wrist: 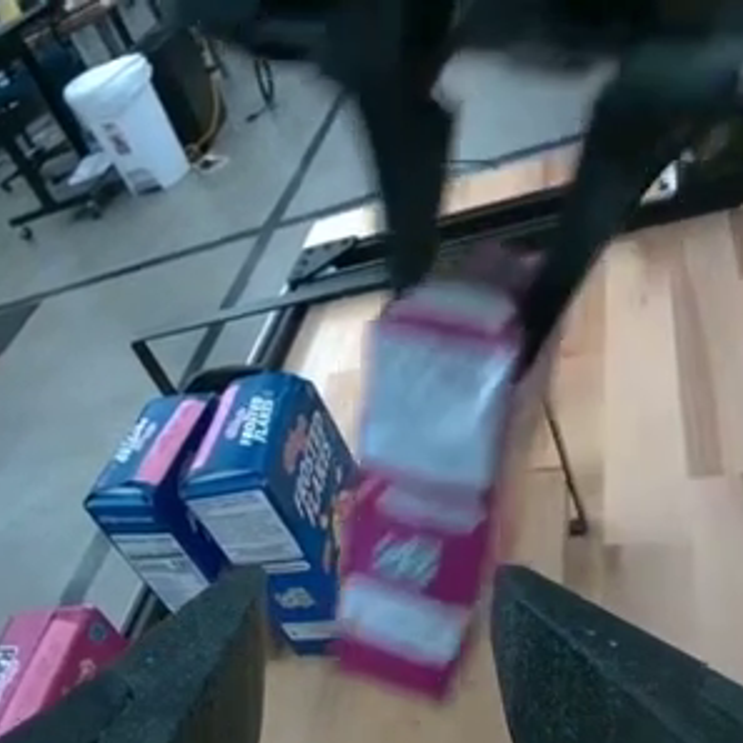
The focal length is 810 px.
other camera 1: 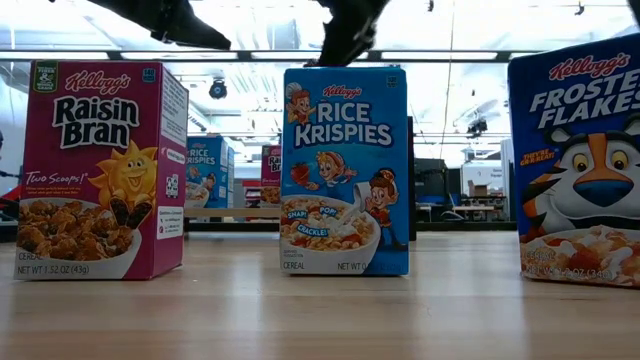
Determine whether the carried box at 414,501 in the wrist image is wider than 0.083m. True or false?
False.
